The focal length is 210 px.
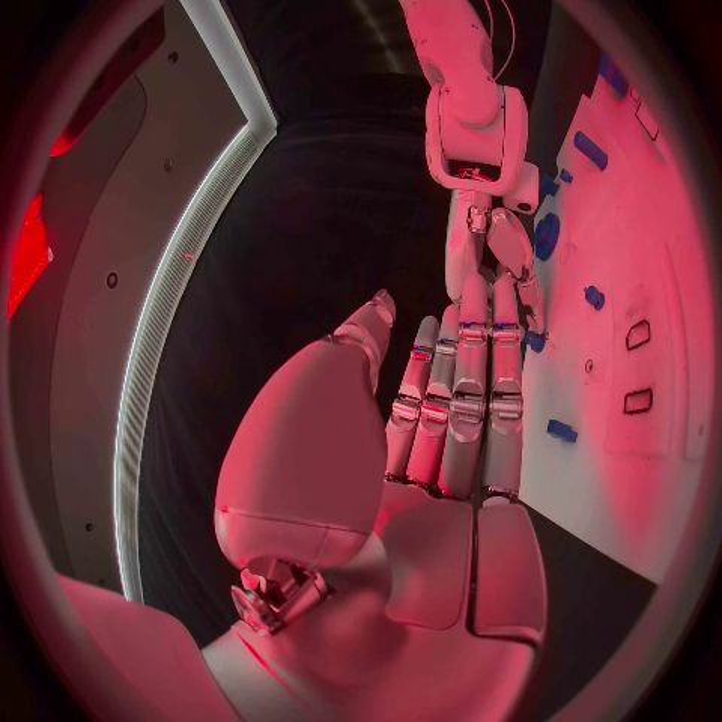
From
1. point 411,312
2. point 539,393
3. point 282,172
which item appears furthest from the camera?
point 282,172

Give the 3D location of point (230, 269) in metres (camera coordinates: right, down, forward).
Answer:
(-0.661, -0.370, 0.854)

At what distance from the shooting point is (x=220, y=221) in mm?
1011

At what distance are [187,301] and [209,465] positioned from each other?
0.775m

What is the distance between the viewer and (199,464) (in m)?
0.648

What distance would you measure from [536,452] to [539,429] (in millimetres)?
22

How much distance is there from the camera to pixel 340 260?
2.345 feet

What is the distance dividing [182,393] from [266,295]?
1.908 ft

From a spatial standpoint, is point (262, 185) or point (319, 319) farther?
point (262, 185)

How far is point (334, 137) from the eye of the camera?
0.968m

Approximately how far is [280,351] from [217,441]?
0.397 meters

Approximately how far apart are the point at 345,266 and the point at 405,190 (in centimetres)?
39.3

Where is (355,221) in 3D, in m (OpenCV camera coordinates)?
(-0.030, -0.452, 0.745)

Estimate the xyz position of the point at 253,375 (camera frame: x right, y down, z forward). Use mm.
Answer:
(-404, 37, 687)

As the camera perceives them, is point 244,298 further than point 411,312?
Yes

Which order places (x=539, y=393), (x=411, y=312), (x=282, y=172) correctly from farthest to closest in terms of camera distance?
(x=282, y=172), (x=411, y=312), (x=539, y=393)

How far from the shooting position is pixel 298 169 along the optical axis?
37.38 inches

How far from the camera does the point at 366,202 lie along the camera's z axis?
0.761m

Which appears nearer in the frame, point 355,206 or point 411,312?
point 411,312

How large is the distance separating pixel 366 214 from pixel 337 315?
375mm

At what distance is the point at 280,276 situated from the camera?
763 millimetres

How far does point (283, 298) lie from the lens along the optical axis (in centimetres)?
73.2

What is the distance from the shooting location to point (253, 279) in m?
0.797
